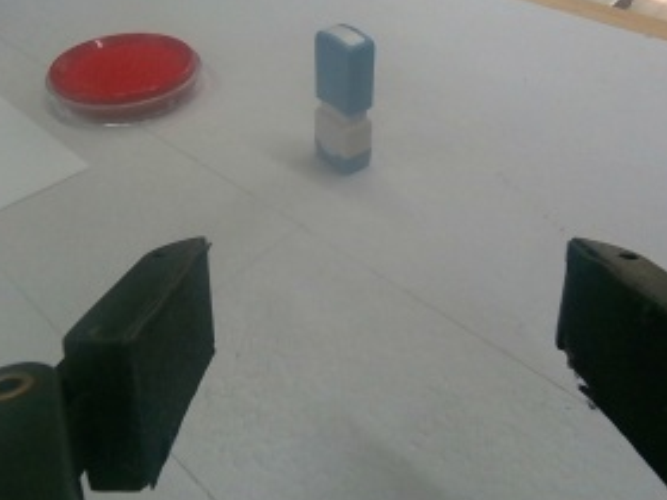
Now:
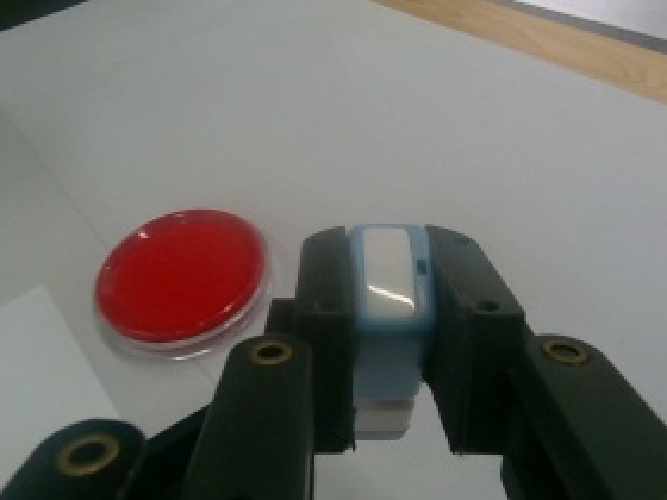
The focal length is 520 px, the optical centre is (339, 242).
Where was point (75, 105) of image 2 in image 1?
out of view
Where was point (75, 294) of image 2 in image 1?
[24, 94]
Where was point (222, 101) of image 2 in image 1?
out of view
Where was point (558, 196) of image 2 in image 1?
[429, 36]
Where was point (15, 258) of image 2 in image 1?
out of view
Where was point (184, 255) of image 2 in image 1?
[126, 59]
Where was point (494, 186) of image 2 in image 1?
[380, 32]
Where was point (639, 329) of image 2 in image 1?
[484, 99]
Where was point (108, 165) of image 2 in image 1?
[43, 21]
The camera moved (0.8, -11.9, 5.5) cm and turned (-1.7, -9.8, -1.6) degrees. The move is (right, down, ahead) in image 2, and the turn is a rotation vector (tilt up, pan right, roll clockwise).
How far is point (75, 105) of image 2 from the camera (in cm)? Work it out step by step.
Same point in image 1: out of view, so can't triangulate
Estimated depth ≈ 37.1 cm
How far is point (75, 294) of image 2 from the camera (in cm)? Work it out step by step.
Same point in image 1: (24, 94)
Lens distortion: small
With the camera's turn undone = (24, 94) rotated by (1.7, 9.8, 1.6) degrees = (137, 83)
Parallax in y = 83 − 294 = -211 px
Pixels from centre = 83 − 242 = -159 px
Depth = (focal length × move down − pixels from centre × move ahead) / parallax = (520 × (-11.9) − (-159) × 5.5) / (-211) = (-6188 − (-874.5)) / (-211) = -5313.5 / (-211) = 25.2 cm
